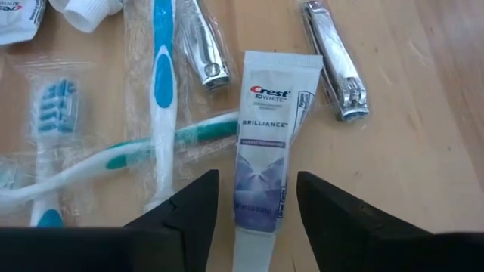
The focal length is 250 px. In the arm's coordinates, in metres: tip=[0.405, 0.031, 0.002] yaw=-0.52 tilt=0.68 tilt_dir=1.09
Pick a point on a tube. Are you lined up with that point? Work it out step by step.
Tube: at (266, 152)
Where the gripper would land, going straight down: (264, 179)
Offset right in the picture ≈ 0.000 m
Offset up in the picture ≈ 0.009 m
Picture right, in the arm's axes = (cos(yaw), sin(yaw)) = (cos(-0.52), sin(-0.52)) = (0.868, -0.497)
Picture up, in the arm's axes = (-sin(yaw), cos(yaw)) = (0.497, 0.868)
Move = offset right · picture right + offset up · picture up = 0.000 · (0.868, -0.497) + 0.009 · (0.497, 0.868) = (0.004, 0.008) m
Goal = tip + move = (0.405, 0.031) + (0.004, 0.008) = (0.409, 0.039) m
Length of the move = √(0.004² + 0.008²) = 0.009 m
Lined up (within 0.02 m)? 0.009 < 0.02, so yes
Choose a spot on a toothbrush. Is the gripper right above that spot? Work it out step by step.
Toothbrush: at (162, 83)
Where the gripper would land, going straight down: (264, 179)
Offset right in the picture ≈ -0.050 m
Offset up in the picture ≈ 0.046 m
Picture right, in the arm's axes = (cos(yaw), sin(yaw)) = (cos(-0.52), sin(-0.52)) = (0.868, -0.497)
Picture up, in the arm's axes = (-sin(yaw), cos(yaw)) = (0.497, 0.868)
Move = offset right · picture right + offset up · picture up = -0.050 · (0.868, -0.497) + 0.046 · (0.497, 0.868) = (-0.021, 0.065) m
Goal = tip + move = (0.405, 0.031) + (-0.021, 0.065) = (0.384, 0.096) m
Length of the move = √((-0.021)² + 0.065²) = 0.068 m
Lined up (within 0.02 m)? 0.068 ≥ 0.02, so no
